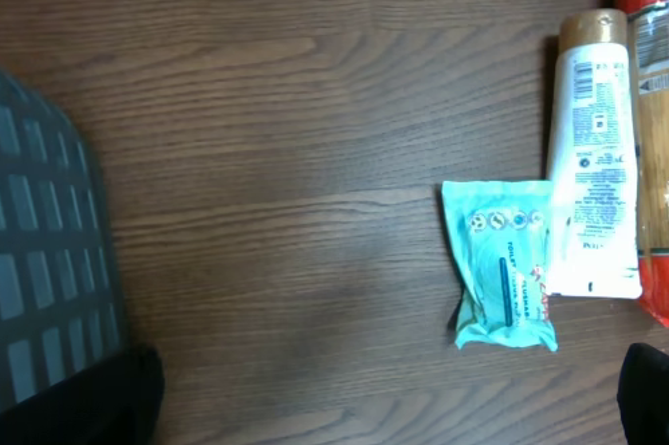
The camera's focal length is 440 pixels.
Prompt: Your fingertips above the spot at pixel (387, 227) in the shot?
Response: no

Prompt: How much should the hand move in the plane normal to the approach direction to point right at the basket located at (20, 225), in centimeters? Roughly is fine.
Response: left 17 / down 2

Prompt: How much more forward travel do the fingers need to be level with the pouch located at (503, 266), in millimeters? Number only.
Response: 199

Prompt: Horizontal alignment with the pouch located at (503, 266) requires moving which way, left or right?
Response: right

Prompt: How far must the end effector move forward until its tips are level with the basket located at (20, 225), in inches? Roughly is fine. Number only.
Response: 4

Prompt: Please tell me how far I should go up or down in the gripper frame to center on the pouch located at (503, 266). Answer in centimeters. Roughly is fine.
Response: down 10

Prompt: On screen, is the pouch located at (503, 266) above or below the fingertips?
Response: above

